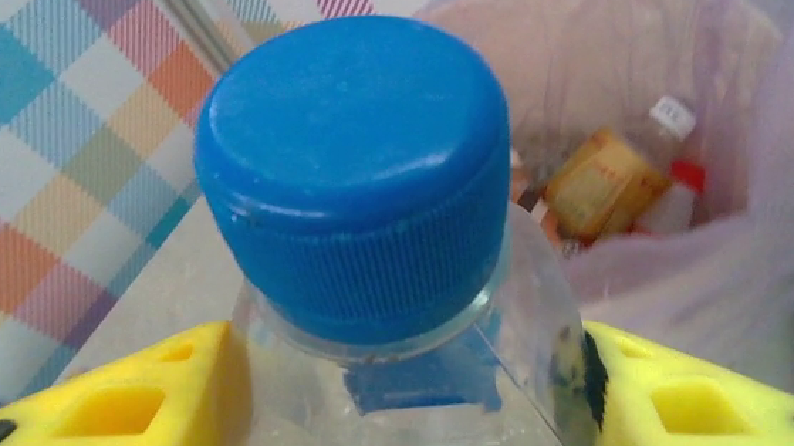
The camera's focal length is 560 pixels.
Operator: Depth to the blue-capped fiji bottle near x=419, y=348, please.
(A) 38 mm
(B) 69 mm
Robot: B
Operator: Set the gripper width for the blue cap near x=352, y=147: how wide is it?
(A) 22 mm
(B) 36 mm
(C) 59 mm
Robot: B
Operator: Report the point-to-point distance between the blue-capped fiji bottle near x=419, y=348 and the blue cap near x=352, y=147.
(A) 27 mm
(B) 13 mm
(C) 55 mm
Robot: A
Operator: depth from camera for the blue cap near x=352, y=147
(A) 61 mm
(B) 122 mm
(C) 86 mm
Robot: A
